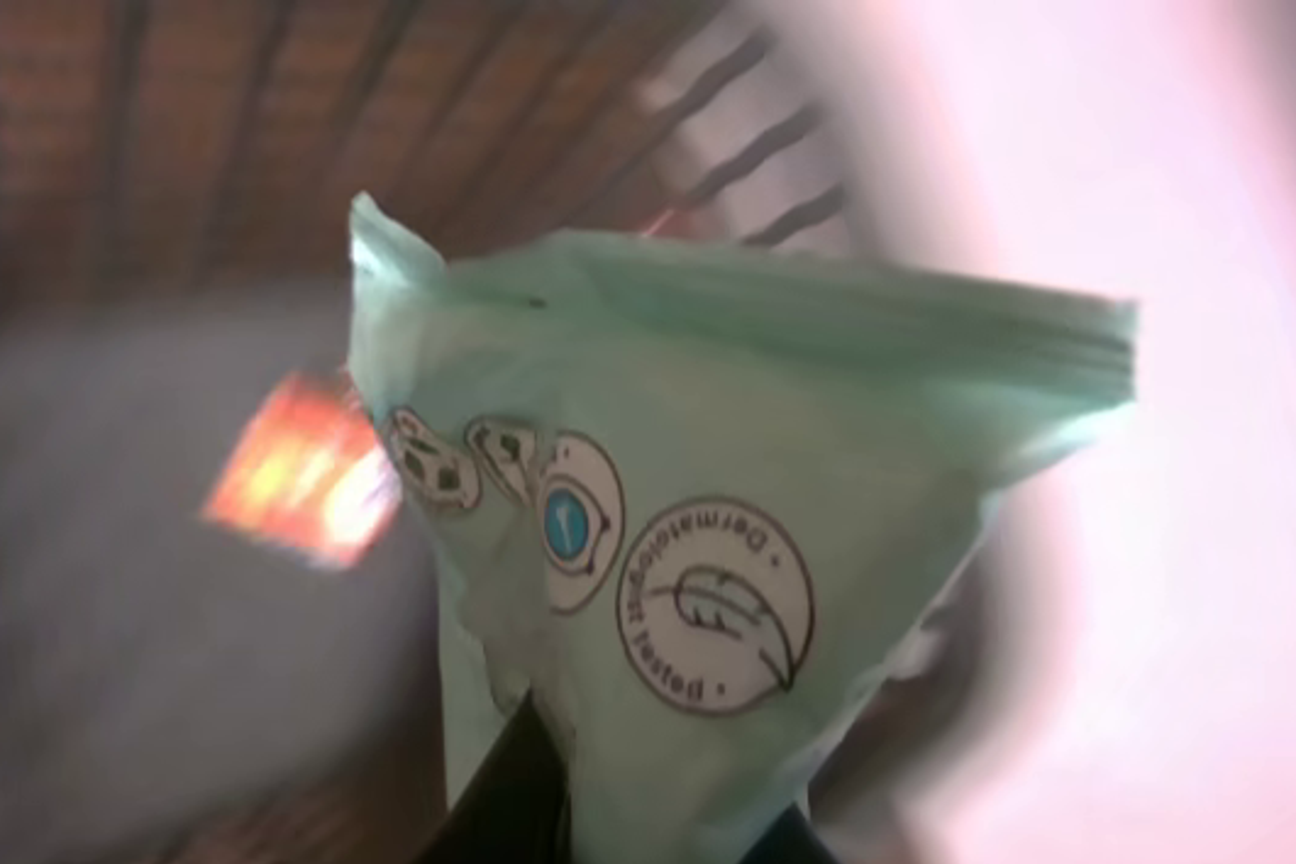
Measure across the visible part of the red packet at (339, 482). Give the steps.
Real size: about 7.7 cm
Opposite edges: (246, 433), (392, 511)
Apparent size = sqrt((392 - 246)^2 + (511 - 433)^2) = 166 px
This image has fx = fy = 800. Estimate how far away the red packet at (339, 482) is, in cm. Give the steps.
Distance = focal length * real size / apparent size = 800 * 7.7 / 166 = 37.1 cm
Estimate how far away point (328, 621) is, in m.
0.371
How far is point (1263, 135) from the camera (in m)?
0.385
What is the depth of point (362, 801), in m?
0.364
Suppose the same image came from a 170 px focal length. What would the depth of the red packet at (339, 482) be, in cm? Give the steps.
Distance = focal length * real size / apparent size = 170 * 7.7 / 166 = 7.9 cm
